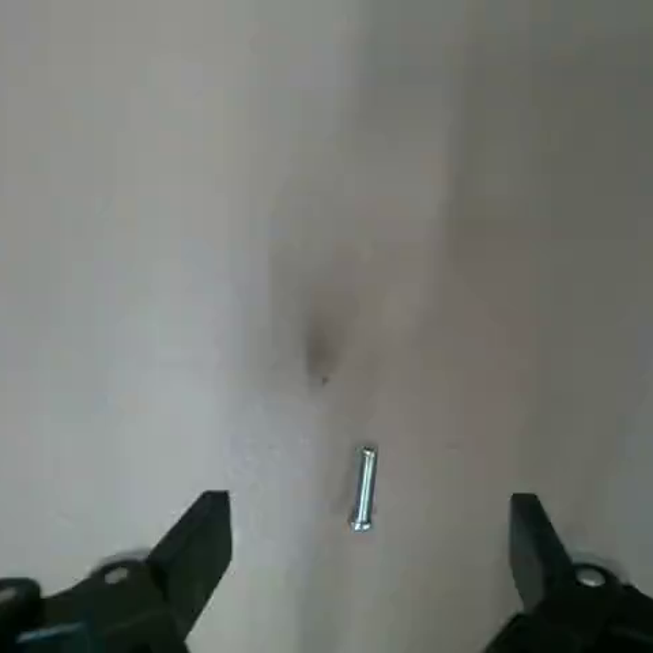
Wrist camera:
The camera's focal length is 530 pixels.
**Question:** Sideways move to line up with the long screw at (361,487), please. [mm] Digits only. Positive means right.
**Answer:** -9

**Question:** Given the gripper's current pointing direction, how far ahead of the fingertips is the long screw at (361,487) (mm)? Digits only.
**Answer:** 56

